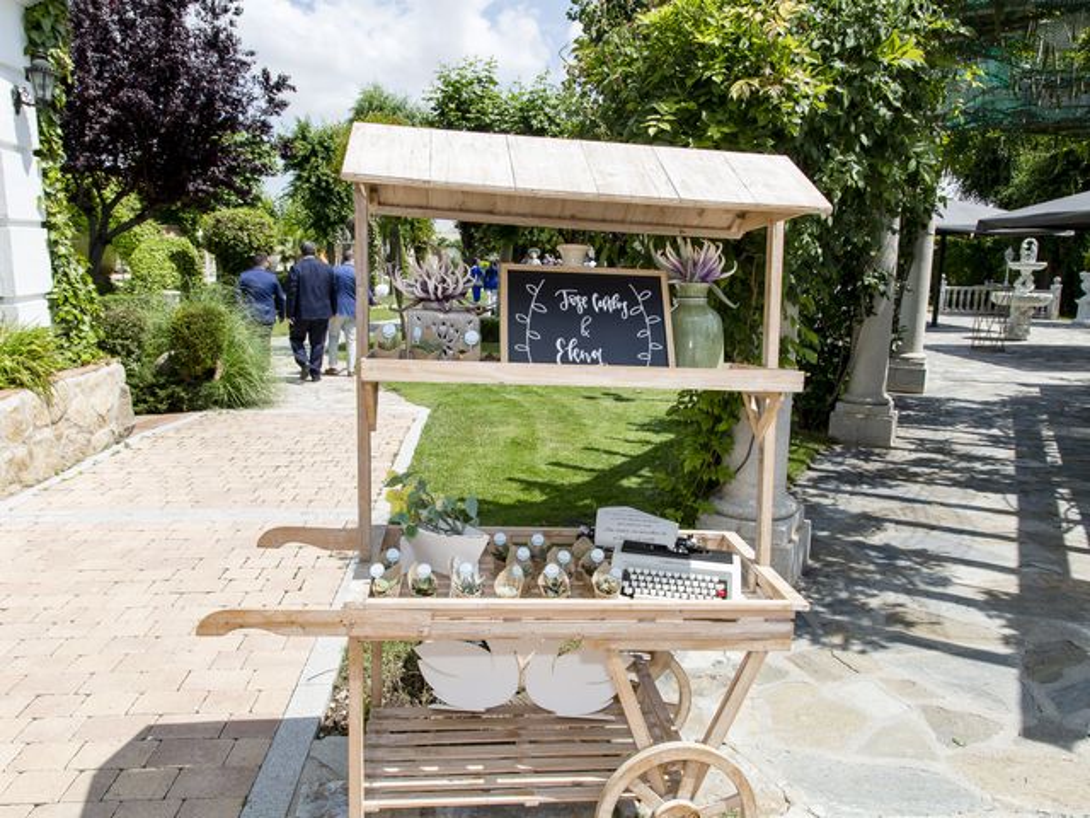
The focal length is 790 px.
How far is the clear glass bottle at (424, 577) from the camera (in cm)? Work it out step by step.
Endpoints: (423, 562), (423, 596)
Actual size ≈ 10.3 cm
Size in the image = 596 − 562 = 34 px
Distance from the camera = focal length × actual size ÷ size in the image = 790 × 10.3 ÷ 34 = 239.3 cm
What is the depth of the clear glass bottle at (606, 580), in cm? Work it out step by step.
Endpoints: (606, 562), (606, 598)
Actual size ≈ 11.3 cm
Size in the image = 598 − 562 = 36 px
Distance from the camera = focal length × actual size ÷ size in the image = 790 × 11.3 ÷ 36 = 248.0 cm
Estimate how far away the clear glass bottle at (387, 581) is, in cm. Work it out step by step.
Endpoints: (382, 563), (382, 597)
Actual size ≈ 10.3 cm
Size in the image = 597 − 563 = 34 px
Distance from the camera = focal length × actual size ÷ size in the image = 790 × 10.3 ÷ 34 = 239.3 cm
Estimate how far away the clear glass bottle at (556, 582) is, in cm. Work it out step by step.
Endpoints: (554, 562), (554, 598)
Actual size ≈ 11.3 cm
Size in the image = 598 − 562 = 36 px
Distance from the camera = focal length × actual size ÷ size in the image = 790 × 11.3 ÷ 36 = 248.0 cm
